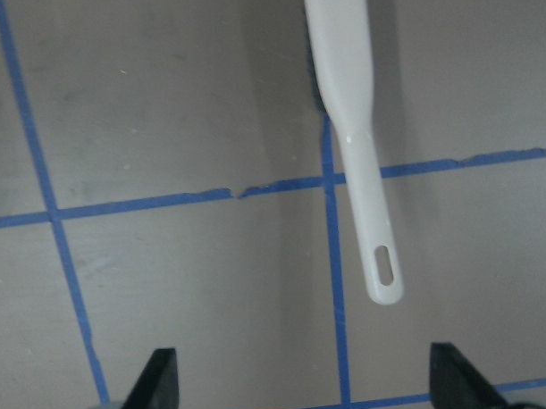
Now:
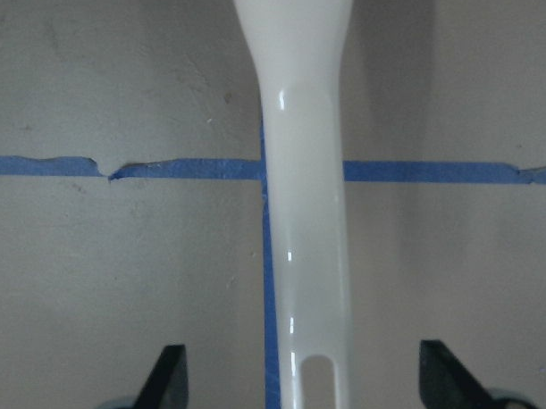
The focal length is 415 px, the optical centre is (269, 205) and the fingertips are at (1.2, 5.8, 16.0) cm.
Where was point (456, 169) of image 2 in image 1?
[425, 165]
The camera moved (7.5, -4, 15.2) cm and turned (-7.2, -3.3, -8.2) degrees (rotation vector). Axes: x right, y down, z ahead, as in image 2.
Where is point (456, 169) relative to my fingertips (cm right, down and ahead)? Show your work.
Same point in image 1: (425, 165)
Lens distortion: small
With the camera's turn undone = (425, 165) rotated by (7.2, 3.3, 8.2) degrees = (464, 136)
Shift in y = 136 − 169 = -33 px
Pixels from centre = 136 − 205 = -69 px
Depth = (focal length × move down − pixels from centre × move ahead) ÷ shift = (415 × (-4) − (-69) × 15.2) ÷ (-33) = (-1660 − (-1048.8)) ÷ (-33) = -611.2 ÷ (-33) = 18.5 cm
Right of the camera = (x − centre x) × depth ÷ focal length = (456 − 269) × 18.5 ÷ 415 = 8.3 cm
Down from the camera = (y − centre y) × depth ÷ focal length = (169 − 205) × 18.5 ÷ 415 = -1.6 cm
From the fingertips = (right, down, depth) − fingertips = (8.3, -1.6, 18.5) − (1.2, 5.8, 16.0) = (7.1, -7.4, 2.5) cm
Between the fingers? no
